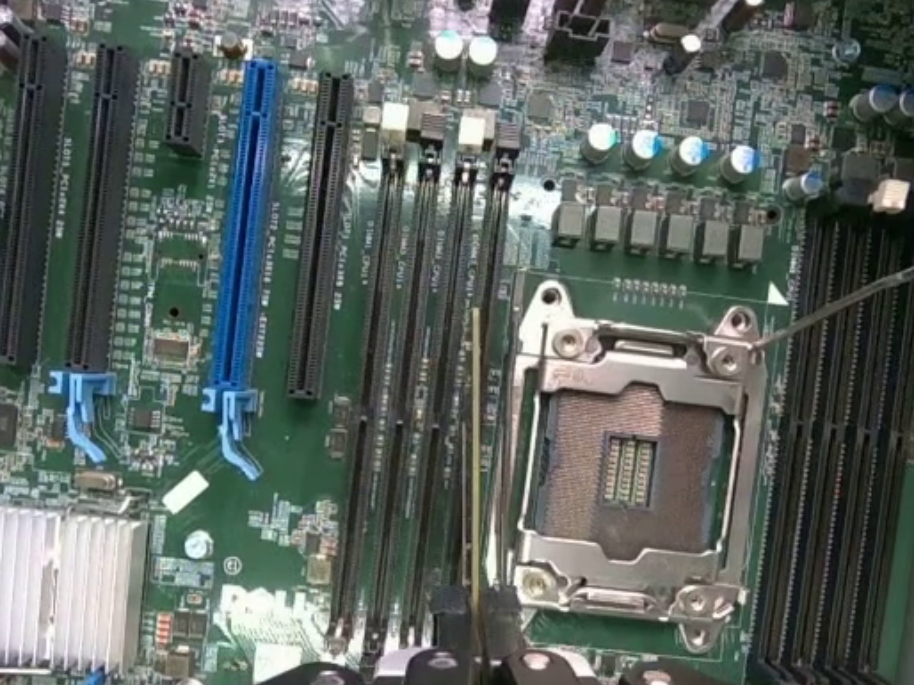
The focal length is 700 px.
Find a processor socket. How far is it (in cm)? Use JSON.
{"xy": [635, 452], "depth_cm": 20.4}
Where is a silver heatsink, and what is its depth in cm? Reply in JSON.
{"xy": [56, 589], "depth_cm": 19.2}
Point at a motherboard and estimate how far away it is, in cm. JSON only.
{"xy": [320, 292], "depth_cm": 19.5}
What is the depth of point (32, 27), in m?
0.197
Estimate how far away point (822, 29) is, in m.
0.205
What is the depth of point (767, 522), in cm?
20.7
